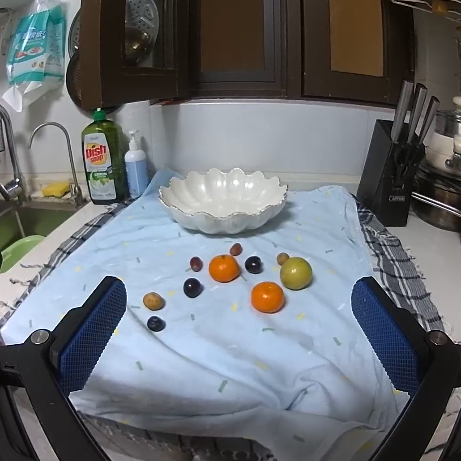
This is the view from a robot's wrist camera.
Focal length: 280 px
nearest pick (the white scalloped ceramic bowl, the pale blue patterned cloth): The pale blue patterned cloth
grip width for the round yellow-green citrus: 1.9 in
